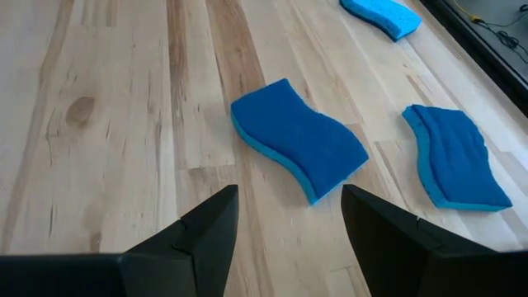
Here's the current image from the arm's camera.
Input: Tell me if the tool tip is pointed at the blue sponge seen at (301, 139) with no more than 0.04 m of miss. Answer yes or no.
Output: yes
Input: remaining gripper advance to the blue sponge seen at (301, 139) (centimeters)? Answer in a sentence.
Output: Along the tool axis, the blue sponge seen at (301, 139) sits beyond the tool tip by 10.4 cm.
